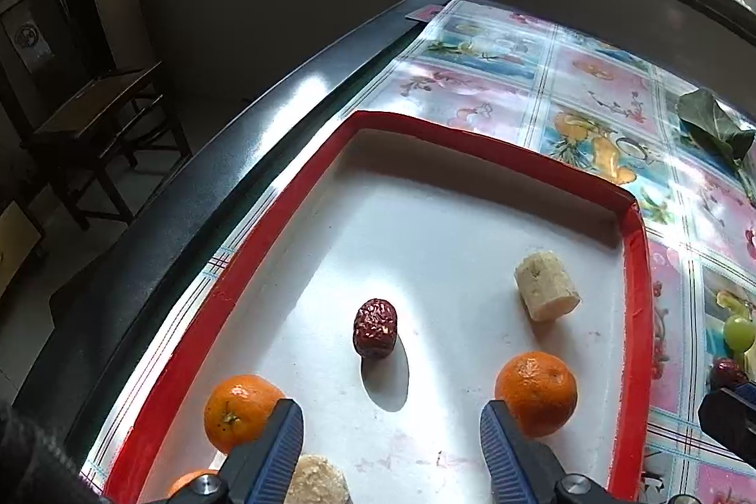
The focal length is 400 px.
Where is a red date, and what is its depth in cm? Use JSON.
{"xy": [376, 318], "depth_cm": 17.9}
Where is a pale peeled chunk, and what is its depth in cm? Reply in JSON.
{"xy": [544, 283], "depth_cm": 18.4}
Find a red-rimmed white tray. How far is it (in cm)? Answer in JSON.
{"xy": [415, 213], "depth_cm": 23.5}
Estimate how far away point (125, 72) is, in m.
0.953
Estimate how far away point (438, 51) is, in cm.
36.9
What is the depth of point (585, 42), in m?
0.395
